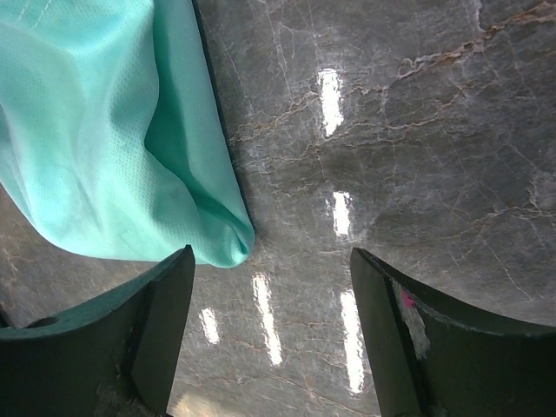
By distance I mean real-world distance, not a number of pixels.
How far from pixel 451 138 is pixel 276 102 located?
0.073m

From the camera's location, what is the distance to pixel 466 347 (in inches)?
2.37

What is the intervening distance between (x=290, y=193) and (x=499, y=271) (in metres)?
0.095

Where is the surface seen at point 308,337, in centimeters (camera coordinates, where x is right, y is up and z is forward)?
(2.0, -7.9, 20.9)

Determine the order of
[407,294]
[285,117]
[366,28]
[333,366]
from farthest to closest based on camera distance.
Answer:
1. [333,366]
2. [285,117]
3. [366,28]
4. [407,294]

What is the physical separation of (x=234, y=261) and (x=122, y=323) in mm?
108

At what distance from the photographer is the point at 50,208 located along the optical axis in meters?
0.224

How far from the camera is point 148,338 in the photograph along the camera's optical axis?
0.096 meters

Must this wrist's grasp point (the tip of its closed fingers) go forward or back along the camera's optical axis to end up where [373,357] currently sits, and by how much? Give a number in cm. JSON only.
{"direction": "back", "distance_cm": 3.1}

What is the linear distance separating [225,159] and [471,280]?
125mm

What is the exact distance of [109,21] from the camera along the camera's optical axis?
144mm

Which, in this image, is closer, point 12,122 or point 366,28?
point 366,28

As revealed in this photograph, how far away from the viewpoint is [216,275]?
0.227 meters

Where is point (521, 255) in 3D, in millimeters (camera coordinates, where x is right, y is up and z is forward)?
(94, -18, 129)

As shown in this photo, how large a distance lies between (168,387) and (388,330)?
7.4 centimetres

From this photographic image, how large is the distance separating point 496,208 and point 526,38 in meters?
0.057

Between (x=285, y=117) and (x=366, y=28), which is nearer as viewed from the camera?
(x=366, y=28)

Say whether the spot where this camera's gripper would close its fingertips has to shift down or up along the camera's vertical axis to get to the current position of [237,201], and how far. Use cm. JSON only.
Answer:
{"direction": "up", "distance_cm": 2.5}

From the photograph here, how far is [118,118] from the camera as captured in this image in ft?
0.470

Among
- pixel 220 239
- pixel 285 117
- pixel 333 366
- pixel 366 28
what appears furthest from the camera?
pixel 333 366

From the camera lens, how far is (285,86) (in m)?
0.145

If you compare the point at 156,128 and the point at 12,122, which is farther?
the point at 12,122

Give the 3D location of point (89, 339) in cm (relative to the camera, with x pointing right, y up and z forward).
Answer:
(-3.7, -2.5, 6.6)

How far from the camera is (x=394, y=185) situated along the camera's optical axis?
141 millimetres

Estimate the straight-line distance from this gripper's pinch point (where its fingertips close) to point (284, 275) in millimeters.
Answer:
50

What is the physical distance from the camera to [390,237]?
0.500 feet

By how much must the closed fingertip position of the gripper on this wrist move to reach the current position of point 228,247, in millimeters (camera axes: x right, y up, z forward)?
(-24, 1, 32)
